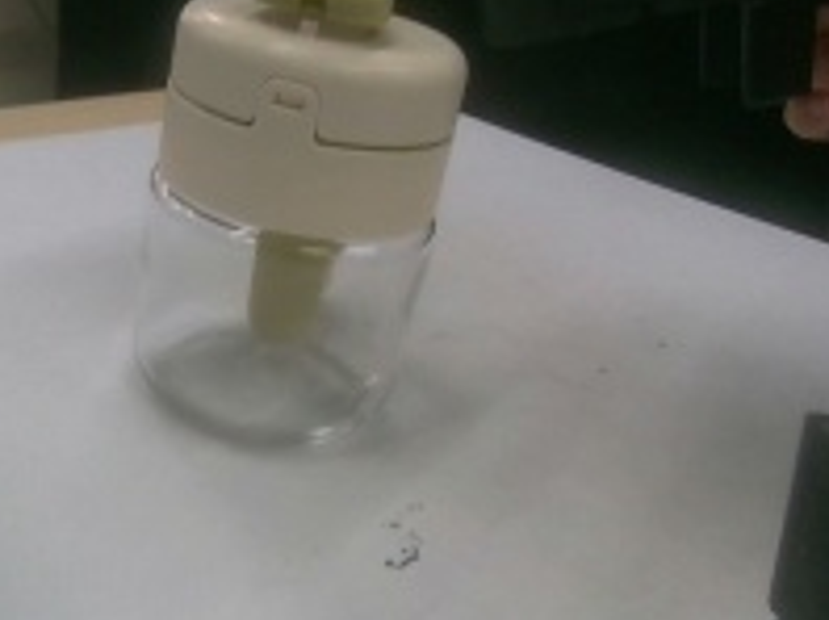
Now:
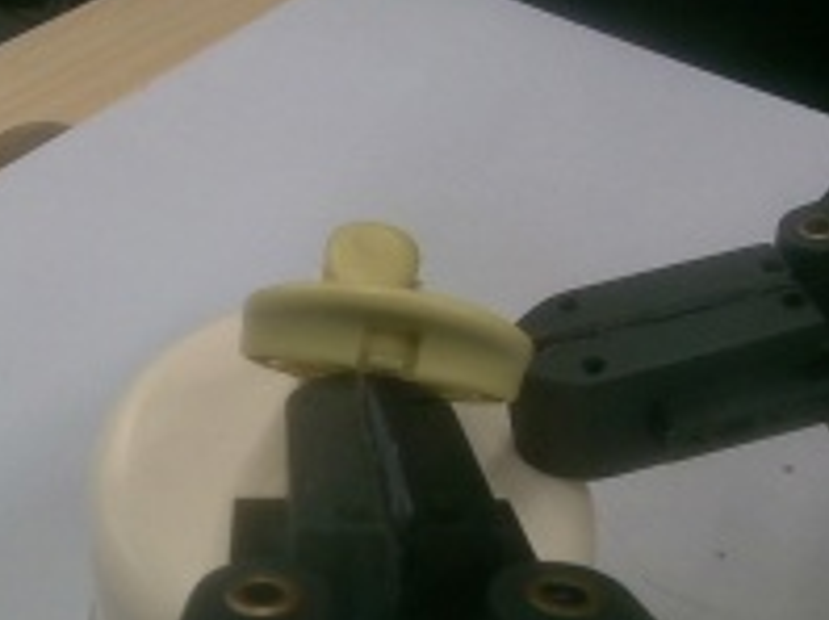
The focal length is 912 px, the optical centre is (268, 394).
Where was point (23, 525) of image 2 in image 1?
[82, 271]
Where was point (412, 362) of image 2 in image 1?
moved
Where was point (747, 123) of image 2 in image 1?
[656, 201]
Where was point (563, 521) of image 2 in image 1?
[445, 53]
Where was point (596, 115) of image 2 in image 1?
[540, 179]
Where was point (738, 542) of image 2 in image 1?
[614, 368]
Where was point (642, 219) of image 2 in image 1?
[566, 227]
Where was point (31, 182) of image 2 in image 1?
[111, 139]
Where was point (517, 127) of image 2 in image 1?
[478, 175]
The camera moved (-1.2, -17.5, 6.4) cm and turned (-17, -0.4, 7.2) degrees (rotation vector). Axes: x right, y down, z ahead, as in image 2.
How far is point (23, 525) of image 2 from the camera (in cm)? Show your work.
Match in image 1: (82, 271)
Lens distortion: small
Without the rotation = (82, 271) rotated by (17, 0.4, -7.2) degrees = (40, 3)
Shift in y = 3 − 525 = -522 px
Pixels from centre = 3 − 394 = -391 px
Depth = (focal length × move down − pixels from centre × move ahead) ÷ shift = (912 × (-17.5) − (-391) × 6.4) ÷ (-522) = (-15960 − (-2502.4)) ÷ (-522) = -13457.6 ÷ (-522) = 25.8 cm
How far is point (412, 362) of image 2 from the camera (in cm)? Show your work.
Match in image 1: it moved, so can't triangulate
Depth by eye ≈ 9.3 cm
